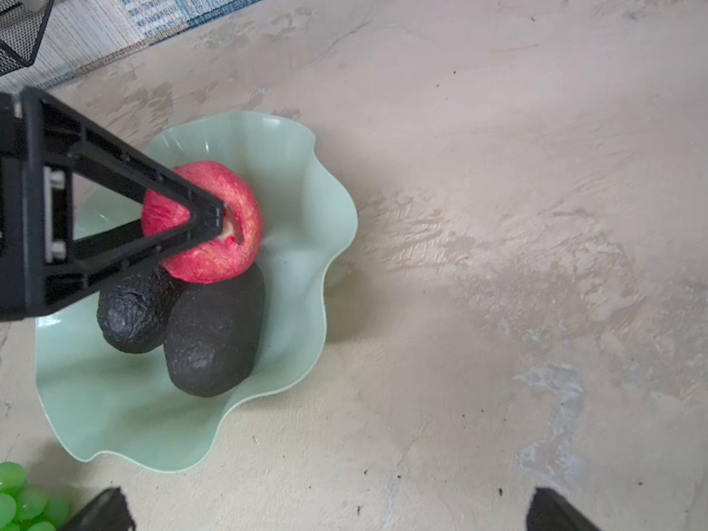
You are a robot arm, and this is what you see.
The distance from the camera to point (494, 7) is 0.35 m.
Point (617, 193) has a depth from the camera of 0.25 m.
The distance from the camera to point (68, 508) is 0.27 m.
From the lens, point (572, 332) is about 0.22 m away.
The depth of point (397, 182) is 0.30 m.
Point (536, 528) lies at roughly 0.09 m from the camera.
